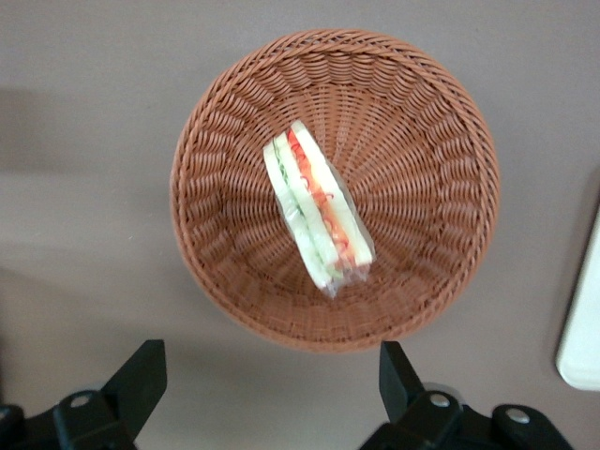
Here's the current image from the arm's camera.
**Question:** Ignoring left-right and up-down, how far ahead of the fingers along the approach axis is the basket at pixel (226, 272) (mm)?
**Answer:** 204 mm.

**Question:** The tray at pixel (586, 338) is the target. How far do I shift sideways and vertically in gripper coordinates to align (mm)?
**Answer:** Right: 335 mm / down: 111 mm.

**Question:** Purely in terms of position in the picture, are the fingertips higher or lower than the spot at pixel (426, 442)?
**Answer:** Higher.

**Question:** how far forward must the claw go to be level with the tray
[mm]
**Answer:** 229 mm.

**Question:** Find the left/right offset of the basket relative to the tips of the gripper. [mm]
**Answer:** Left: 64 mm.

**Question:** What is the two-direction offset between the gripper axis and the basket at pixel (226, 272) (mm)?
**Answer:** Left: 64 mm / down: 25 mm.

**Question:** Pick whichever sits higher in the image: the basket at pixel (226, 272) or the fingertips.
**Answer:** The basket at pixel (226, 272).

